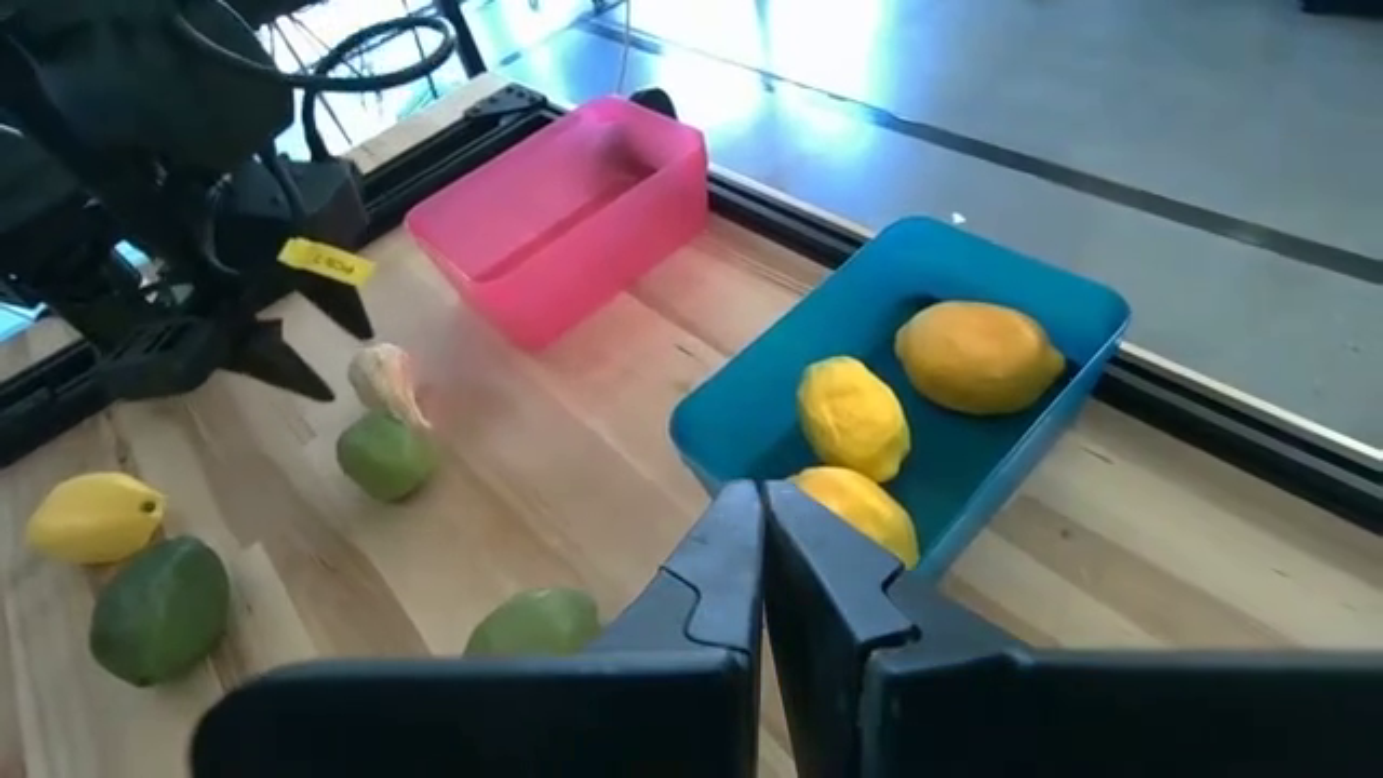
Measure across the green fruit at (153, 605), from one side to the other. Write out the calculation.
True span ≈ 5.8 cm
Edge pixels: (119, 571), (203, 655)
Span in the image = √((203 - 119)² + (655 - 571)²) = 119 px
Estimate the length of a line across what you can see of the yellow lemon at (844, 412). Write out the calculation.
True span ≈ 5.5 cm
Edge pixels: (798, 395), (909, 436)
Span in the image = √((909 - 798)² + (436 - 395)²) = 118 px
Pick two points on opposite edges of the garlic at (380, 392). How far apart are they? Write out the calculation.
True span ≈ 3.3 cm
Edge pixels: (359, 399), (413, 383)
Span in the image = √((413 - 359)² + (399 - 383)²) = 56 px
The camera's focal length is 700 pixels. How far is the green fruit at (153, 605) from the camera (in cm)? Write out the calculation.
Depth = focal length · true span / span in the image = 700 · 5.8 / 119 = 34.1 cm
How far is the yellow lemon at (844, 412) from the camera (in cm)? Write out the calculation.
Depth = focal length · true span / span in the image = 700 · 5.5 / 118 = 32.6 cm
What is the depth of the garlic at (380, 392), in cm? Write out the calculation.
Depth = focal length · true span / span in the image = 700 · 3.3 / 56 = 41.2 cm
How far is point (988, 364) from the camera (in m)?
0.325
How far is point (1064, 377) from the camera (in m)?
0.346
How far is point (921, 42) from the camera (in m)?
2.480
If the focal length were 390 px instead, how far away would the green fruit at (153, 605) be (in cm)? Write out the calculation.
Depth = focal length · true span / span in the image = 390 · 5.8 / 119 = 19.0 cm
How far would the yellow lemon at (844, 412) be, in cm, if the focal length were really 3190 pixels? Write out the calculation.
Depth = focal length · true span / span in the image = 3190 · 5.5 / 118 = 148.7 cm
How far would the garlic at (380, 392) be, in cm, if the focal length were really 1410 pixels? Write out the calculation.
Depth = focal length · true span / span in the image = 1410 · 3.3 / 56 = 83.1 cm
